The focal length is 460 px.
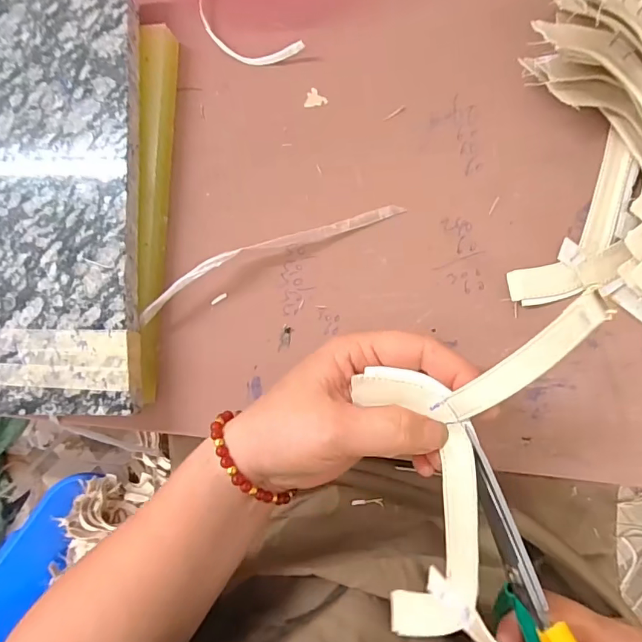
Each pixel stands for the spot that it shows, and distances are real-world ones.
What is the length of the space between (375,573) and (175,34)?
1.287ft

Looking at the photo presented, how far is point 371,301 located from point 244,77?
17.9cm

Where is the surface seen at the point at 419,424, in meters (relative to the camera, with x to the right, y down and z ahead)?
(0.045, 0.047, 0.210)

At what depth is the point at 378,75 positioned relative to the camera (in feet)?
1.01

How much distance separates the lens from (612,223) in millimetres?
276

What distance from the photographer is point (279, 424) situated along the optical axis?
0.722 ft

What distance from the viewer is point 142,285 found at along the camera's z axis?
1.025 ft

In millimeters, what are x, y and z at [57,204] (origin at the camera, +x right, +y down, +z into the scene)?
(-174, -77, 305)

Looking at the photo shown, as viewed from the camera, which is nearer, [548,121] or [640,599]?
[548,121]

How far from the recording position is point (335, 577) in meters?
0.29

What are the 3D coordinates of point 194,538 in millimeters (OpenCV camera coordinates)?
(-66, 113, 241)

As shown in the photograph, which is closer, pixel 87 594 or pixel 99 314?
pixel 87 594

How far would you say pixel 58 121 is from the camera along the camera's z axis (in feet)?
1.00

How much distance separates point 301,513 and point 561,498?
0.719 feet

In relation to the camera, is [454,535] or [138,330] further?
[138,330]

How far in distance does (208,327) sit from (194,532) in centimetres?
13.5

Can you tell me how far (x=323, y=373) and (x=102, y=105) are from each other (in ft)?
0.76

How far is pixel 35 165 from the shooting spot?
12.06 inches

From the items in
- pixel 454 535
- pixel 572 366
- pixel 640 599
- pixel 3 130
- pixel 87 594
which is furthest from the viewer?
pixel 640 599

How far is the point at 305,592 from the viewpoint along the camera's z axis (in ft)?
1.04

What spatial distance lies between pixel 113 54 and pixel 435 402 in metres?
0.29

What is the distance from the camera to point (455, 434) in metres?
0.22

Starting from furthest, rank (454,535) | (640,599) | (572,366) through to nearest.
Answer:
(640,599), (572,366), (454,535)
